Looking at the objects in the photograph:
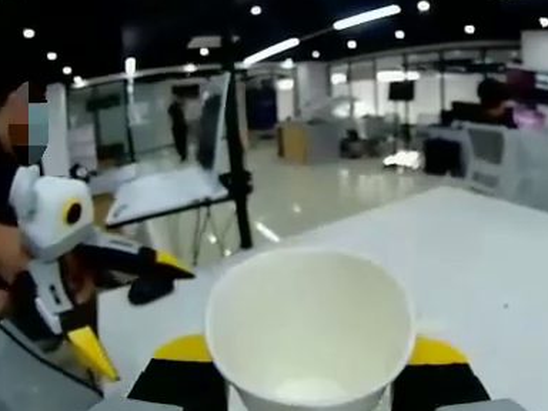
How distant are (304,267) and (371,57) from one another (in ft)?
20.606

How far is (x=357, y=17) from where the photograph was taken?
12.533ft

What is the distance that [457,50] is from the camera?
14.664ft

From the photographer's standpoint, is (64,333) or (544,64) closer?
(64,333)

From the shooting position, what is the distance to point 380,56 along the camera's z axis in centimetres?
521.5

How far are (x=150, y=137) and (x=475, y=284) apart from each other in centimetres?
672.7

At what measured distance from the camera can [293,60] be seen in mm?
5656

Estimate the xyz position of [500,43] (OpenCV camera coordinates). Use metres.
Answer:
(3.894, -2.899, 3.624)

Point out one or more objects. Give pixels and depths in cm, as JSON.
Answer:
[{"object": "white table", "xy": [547, 300], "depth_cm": 35.0}]

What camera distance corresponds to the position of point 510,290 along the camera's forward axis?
0.412m

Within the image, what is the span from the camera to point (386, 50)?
5.114 m

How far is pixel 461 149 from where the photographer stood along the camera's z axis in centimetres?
356.8

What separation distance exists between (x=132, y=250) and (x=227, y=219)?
122.25 inches

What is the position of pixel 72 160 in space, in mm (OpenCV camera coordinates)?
(-4700, -1005, 5792)

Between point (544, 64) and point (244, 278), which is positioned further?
point (544, 64)

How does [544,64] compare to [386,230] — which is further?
[544,64]

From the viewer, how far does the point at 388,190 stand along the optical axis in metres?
3.794

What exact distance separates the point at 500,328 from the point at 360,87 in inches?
235.77
